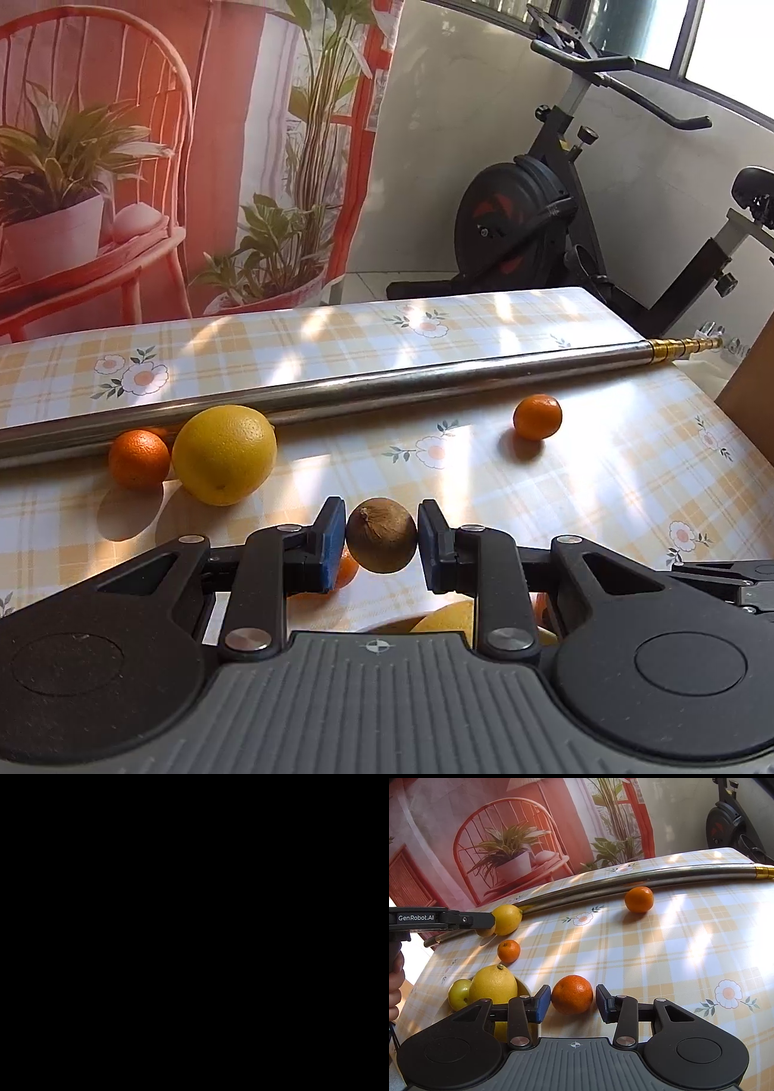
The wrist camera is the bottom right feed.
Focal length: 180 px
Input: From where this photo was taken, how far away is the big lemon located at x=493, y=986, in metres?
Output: 0.160 m.
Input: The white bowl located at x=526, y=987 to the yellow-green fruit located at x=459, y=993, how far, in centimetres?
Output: 9.3 cm.
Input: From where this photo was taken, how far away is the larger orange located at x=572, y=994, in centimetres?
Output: 13.0 cm.
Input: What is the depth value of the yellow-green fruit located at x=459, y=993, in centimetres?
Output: 18.2 cm.
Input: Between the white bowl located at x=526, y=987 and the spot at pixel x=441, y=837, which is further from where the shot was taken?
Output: The spot at pixel x=441, y=837.
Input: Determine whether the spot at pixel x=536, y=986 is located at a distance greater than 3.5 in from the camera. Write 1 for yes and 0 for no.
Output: 1
